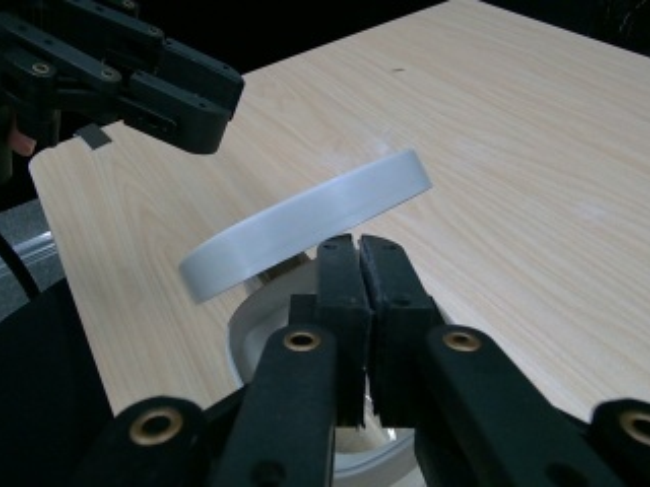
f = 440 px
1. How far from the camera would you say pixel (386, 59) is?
49.8cm from the camera.
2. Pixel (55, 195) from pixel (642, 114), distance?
Roughly 52.3cm in a straight line.
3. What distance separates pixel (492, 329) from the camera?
26.3cm.
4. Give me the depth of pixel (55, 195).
37.1cm from the camera.
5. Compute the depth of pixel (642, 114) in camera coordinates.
It's about 40.0cm away.
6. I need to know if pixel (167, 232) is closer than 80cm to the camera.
Yes
